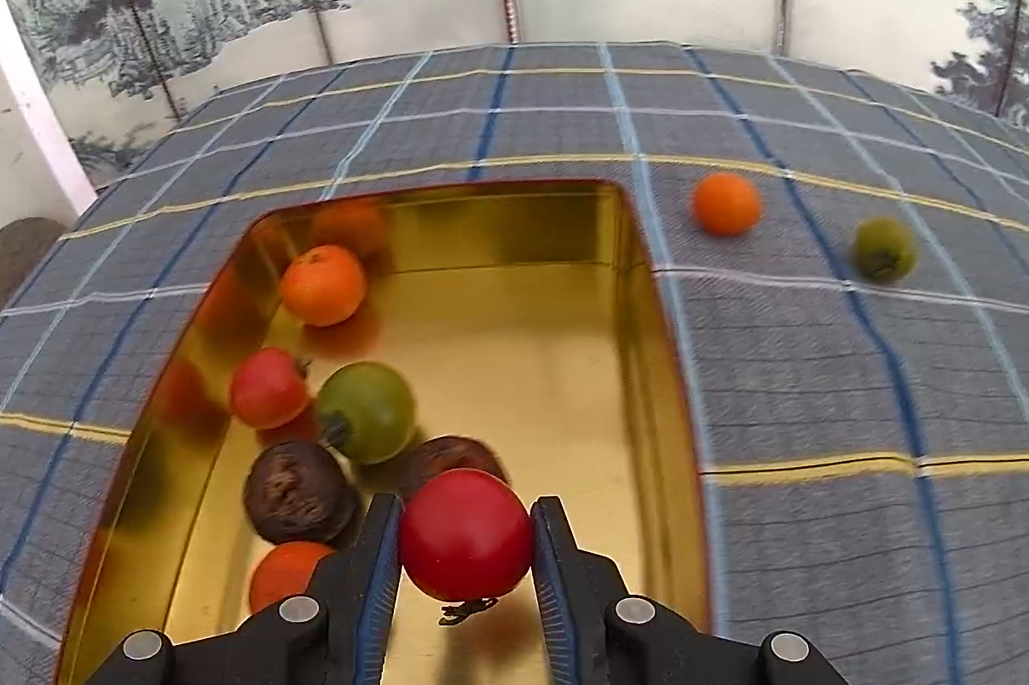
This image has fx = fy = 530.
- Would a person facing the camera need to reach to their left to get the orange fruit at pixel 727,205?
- yes
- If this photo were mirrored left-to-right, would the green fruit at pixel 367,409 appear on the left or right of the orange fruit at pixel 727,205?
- right
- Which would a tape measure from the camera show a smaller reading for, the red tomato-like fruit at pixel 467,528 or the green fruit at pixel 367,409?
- the red tomato-like fruit
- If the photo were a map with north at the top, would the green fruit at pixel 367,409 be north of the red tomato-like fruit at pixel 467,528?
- yes
